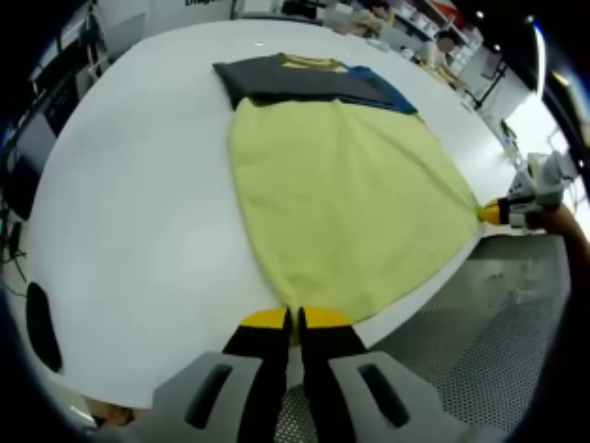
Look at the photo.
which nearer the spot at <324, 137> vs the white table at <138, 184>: white table at <138, 184>
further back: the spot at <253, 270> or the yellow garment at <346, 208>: yellow garment at <346, 208>
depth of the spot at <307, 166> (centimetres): 17.3
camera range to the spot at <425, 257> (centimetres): 16.4
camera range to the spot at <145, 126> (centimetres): 15.6
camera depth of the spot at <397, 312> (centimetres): 13.6
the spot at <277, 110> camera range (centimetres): 19.9
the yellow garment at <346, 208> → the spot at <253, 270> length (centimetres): 9.1
